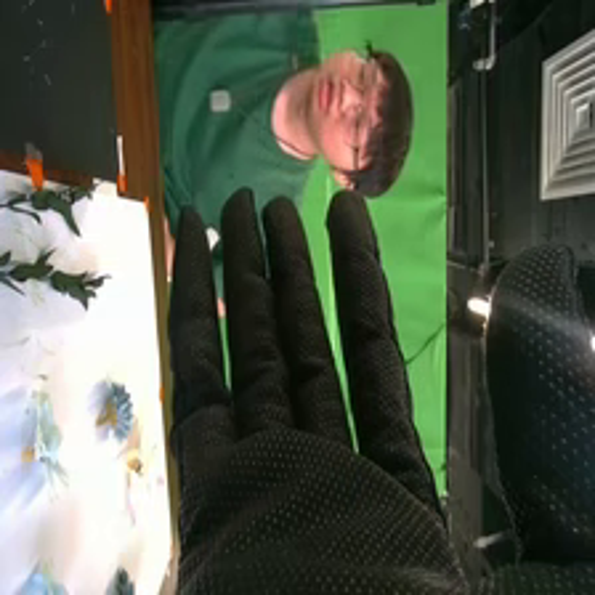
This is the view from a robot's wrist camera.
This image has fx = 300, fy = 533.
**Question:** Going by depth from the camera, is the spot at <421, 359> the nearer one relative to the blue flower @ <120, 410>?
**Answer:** no

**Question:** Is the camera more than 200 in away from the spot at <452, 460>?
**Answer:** no

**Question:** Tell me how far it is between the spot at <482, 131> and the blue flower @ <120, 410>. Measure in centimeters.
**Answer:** about 274.5 cm

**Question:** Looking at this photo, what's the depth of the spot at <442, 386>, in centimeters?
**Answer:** about 156.1 cm

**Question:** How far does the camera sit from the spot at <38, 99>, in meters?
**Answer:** about 0.226 m

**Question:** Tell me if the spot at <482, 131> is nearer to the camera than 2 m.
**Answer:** no

